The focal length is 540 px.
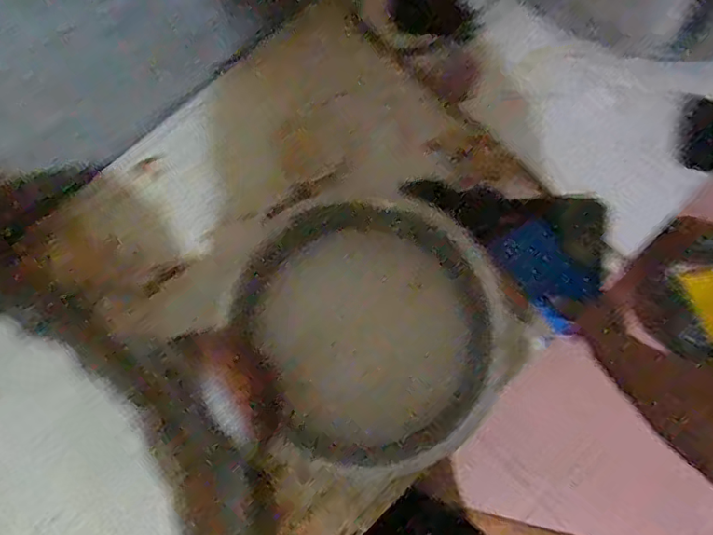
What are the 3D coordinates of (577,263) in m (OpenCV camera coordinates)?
(0.298, -0.006, 0.728)

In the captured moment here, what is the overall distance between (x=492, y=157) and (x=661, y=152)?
221mm

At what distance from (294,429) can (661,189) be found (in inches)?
24.11

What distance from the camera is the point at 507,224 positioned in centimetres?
72.8

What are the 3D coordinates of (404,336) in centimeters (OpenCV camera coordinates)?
(6.1, 8.8, 69.4)

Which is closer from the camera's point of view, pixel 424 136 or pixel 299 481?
pixel 299 481

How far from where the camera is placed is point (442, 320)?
676mm

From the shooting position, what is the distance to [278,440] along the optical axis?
68.8cm

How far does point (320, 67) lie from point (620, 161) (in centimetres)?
45.6

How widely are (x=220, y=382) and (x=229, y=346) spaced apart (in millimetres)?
48

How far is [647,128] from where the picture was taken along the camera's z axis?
0.72 m

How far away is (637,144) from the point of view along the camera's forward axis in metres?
0.76

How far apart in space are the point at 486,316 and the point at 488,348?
42mm

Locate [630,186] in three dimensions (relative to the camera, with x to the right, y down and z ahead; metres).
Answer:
(0.410, -0.121, 0.806)

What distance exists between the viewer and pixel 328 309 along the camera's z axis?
701mm

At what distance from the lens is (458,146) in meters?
0.76

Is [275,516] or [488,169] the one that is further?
[488,169]

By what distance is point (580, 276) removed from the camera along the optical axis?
0.72 metres

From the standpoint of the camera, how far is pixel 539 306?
72.3 centimetres

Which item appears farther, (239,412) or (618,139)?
(618,139)

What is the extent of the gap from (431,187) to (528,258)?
0.534 ft
